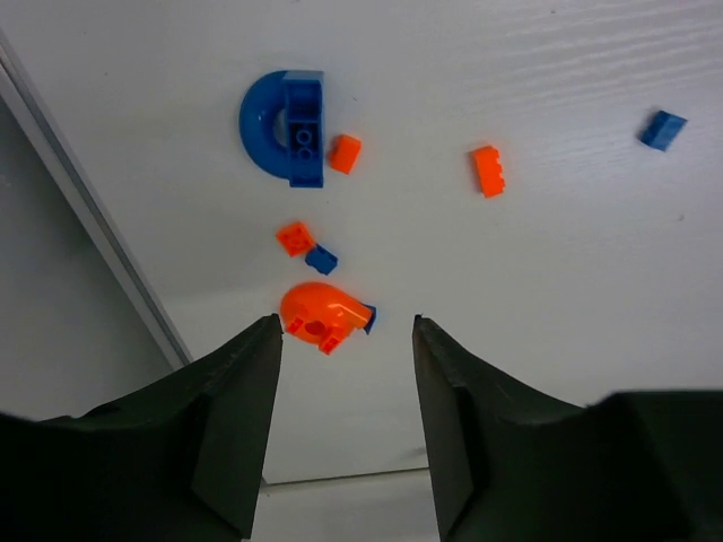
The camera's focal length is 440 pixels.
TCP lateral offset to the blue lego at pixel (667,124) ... 0.15 metres right.
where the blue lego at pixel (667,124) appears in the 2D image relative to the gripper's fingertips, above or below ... Above.
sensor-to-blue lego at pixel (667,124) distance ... 0.20 metres.
